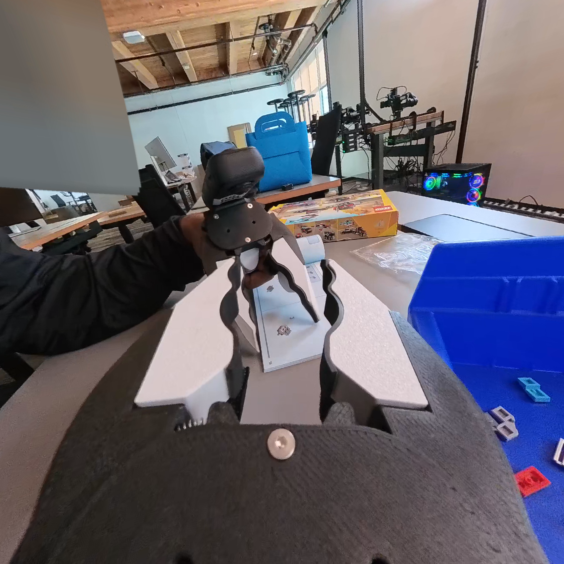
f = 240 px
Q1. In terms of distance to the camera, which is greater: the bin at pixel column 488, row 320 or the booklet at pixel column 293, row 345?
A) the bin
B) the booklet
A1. B

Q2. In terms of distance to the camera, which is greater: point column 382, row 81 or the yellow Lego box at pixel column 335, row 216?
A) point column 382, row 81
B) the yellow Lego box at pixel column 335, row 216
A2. A

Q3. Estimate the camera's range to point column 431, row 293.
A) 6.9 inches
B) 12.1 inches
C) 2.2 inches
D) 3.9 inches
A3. A

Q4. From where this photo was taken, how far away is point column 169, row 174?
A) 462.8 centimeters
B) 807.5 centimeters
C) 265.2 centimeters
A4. A

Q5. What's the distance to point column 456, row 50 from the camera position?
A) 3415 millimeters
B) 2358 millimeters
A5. B

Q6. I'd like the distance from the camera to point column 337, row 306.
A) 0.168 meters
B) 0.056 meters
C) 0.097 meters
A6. C

